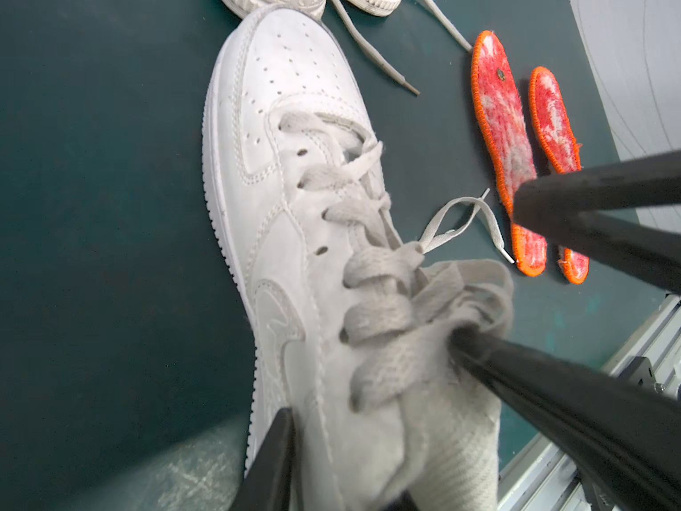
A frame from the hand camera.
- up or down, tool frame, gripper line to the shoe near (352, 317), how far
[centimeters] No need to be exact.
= 4 up
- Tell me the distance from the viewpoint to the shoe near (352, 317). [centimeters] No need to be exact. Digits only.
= 8
